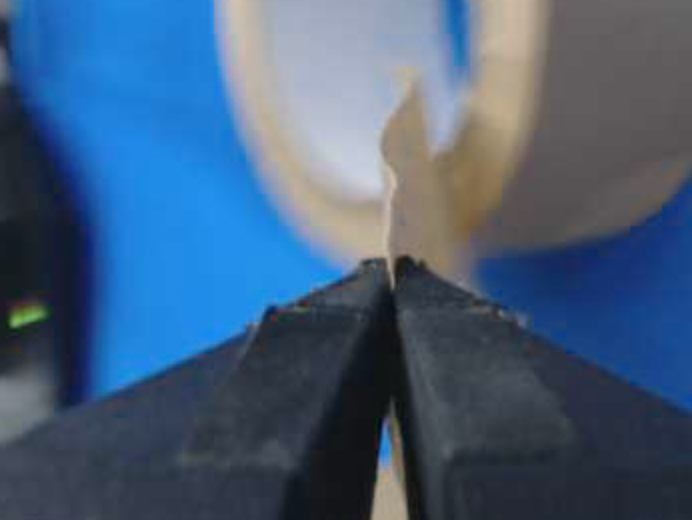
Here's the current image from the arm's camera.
**Question:** Which one is farther, camera-wise: the spot at pixel (x=355, y=155) or the spot at pixel (x=193, y=23)? Reply in plain English.
**Answer:** The spot at pixel (x=193, y=23) lies farther out.

**Question:** What's the depth of the cream roll at (x=567, y=19) in this frame in cm? Reply in plain English.
**Answer:** Approximately 20.0 centimetres.

**Question:** Distance between the cream roll at (x=567, y=19) and the spot at pixel (x=225, y=173) please
Report lengths in cm. Reply in plain English.
**Answer:** Around 21.1 centimetres.

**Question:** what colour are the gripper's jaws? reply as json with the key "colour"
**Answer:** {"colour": "black"}

**Question:** Which is nearer in depth, the spot at pixel (x=225, y=173) or the spot at pixel (x=129, y=217)? Reply in plain English.
**Answer:** That would be the spot at pixel (x=225, y=173).

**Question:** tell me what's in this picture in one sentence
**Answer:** a dark two-jawed gripper is pinching a thin beige strip in front of a blurry roll with a beige rim, on a bright blue surface.

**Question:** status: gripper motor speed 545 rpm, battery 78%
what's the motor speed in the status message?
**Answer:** the gripper motor speed is 545 rpm.

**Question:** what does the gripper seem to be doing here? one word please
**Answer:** pulling

